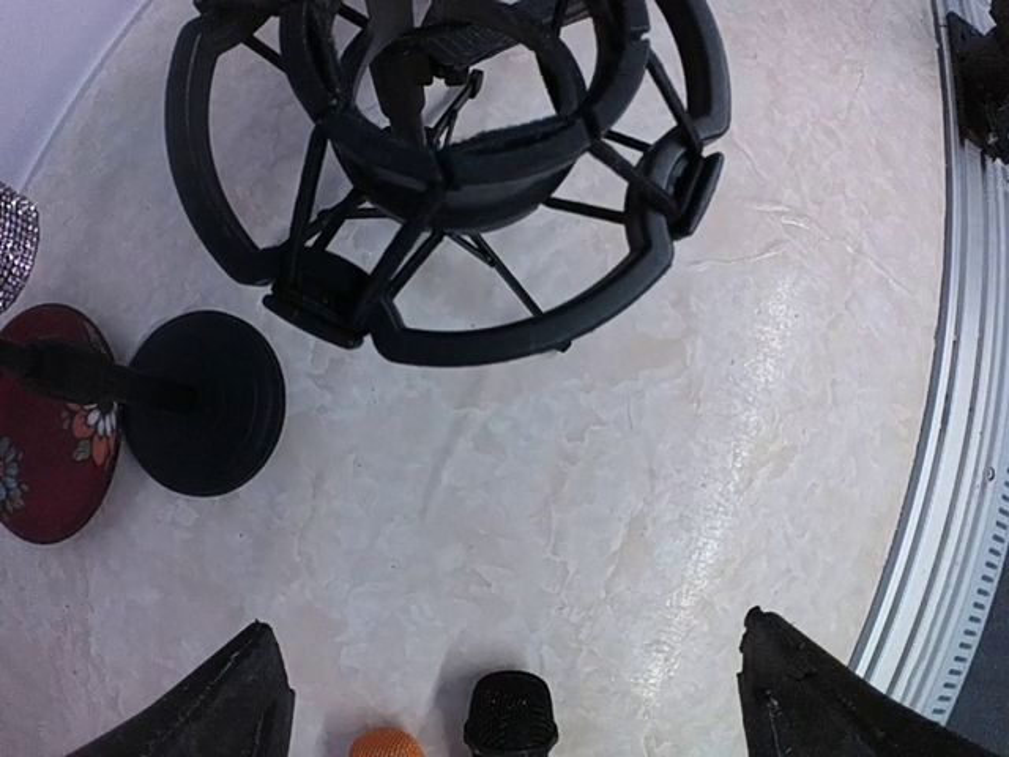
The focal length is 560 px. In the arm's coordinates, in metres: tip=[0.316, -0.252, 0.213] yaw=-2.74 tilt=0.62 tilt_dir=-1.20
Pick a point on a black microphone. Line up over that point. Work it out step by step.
Black microphone: at (510, 724)
Spot straight below the gripper: (502, 534)
Error right in the picture ≈ 0.001 m
Error up in the picture ≈ -0.096 m
Picture right, in the arm's axes = (cos(yaw), sin(yaw)) = (cos(-2.74), sin(-2.74)) = (-0.920, -0.391)
Picture up, in the arm's axes = (-sin(yaw), cos(yaw)) = (0.391, -0.920)
Move = error right × picture right + error up × picture up = 0.001 × (-0.920, -0.391) + (-0.096) × (0.391, -0.920) = (-0.038, 0.088) m
Target = tip + move = (0.316, -0.252) + (-0.038, 0.088) = (0.278, -0.164) m
Length of the move = √((-0.038)² + 0.088²) = 0.096 m
Already lined up (within 0.02 m)? 0.096 ≥ 0.02, so no
